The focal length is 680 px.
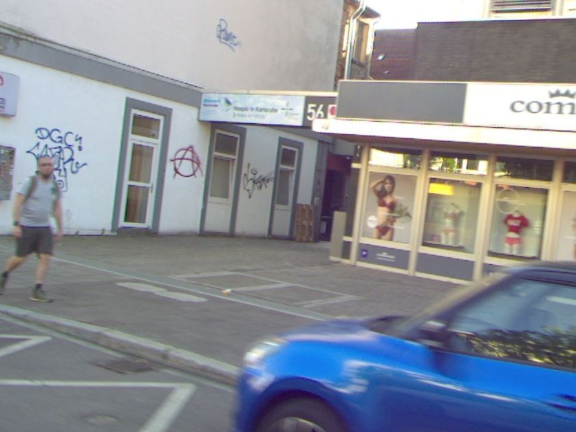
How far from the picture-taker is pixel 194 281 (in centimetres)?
1143

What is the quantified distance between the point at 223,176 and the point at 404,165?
5.95 m

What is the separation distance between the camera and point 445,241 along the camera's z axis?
14530 millimetres

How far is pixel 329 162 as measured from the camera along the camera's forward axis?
24.1 m

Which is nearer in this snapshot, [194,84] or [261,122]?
[261,122]

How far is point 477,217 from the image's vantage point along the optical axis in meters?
14.2

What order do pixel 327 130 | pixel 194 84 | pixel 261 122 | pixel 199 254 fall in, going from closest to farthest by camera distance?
pixel 327 130 < pixel 199 254 < pixel 261 122 < pixel 194 84

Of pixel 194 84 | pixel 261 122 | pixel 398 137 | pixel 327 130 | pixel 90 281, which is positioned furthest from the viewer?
pixel 194 84

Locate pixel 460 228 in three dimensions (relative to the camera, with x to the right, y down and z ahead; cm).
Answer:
(378, 25, 1452)

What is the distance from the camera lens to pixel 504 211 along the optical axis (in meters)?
13.9

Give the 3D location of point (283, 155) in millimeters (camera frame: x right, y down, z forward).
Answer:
(-66, -1862, 21995)

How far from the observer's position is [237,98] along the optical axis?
59.1 ft

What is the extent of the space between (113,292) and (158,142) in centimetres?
845

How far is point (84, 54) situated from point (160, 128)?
2654 mm

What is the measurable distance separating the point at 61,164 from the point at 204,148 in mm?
4280

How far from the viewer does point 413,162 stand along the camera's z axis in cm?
1645

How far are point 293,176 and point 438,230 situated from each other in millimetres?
8305

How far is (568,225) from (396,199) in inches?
153

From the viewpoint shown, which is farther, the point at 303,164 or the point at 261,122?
the point at 303,164

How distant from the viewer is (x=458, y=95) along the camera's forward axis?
41.8 ft

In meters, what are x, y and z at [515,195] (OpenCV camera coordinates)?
(4.79, -0.43, 13.82)

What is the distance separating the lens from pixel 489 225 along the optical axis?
44.9 ft

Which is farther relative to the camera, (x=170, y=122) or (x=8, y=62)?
(x=170, y=122)
